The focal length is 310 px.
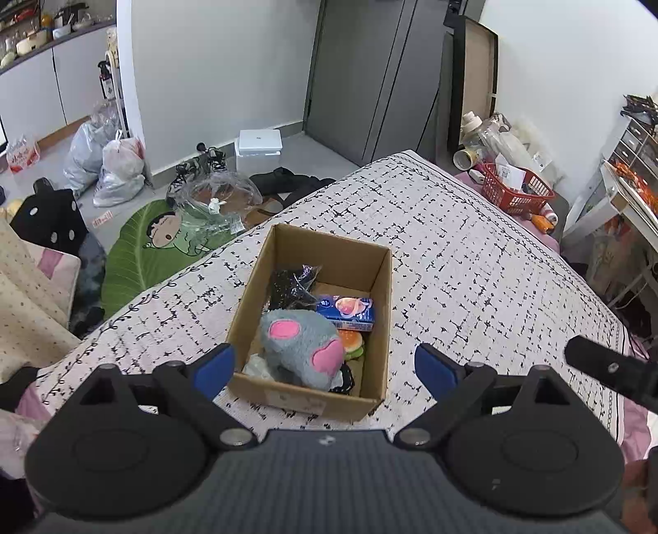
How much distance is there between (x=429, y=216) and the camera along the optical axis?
22.43 inches

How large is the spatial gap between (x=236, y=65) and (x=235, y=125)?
310 millimetres

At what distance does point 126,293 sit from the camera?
855 mm

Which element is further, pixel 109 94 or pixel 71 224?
pixel 109 94

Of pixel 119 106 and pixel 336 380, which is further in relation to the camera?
pixel 119 106

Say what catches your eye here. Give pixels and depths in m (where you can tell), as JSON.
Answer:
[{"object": "small burger toy", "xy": [353, 343]}, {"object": "green leaf mat", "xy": [140, 247], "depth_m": 0.982}, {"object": "cardboard box", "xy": [381, 312]}, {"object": "white box", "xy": [259, 148], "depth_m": 1.231}, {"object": "patterned bedspread", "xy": [473, 263], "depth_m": 0.519}, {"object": "red basket", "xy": [513, 195], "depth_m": 0.611}]

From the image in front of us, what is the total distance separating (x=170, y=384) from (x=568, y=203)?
1.252m

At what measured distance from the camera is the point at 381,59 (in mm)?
1095

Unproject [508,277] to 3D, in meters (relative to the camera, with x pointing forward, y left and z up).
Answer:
(0.507, -0.343, -0.007)

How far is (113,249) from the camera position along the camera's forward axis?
0.952 m

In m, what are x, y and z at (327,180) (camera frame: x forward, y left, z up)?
(1.282, -0.006, 0.403)

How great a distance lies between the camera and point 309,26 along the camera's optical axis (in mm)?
1149

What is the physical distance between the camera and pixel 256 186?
1192 mm

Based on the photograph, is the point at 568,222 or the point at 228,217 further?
the point at 228,217

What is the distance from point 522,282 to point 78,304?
1.246 metres

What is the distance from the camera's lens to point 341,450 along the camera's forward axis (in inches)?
2.19

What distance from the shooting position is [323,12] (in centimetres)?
110.3

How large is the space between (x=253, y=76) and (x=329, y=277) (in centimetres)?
122.9
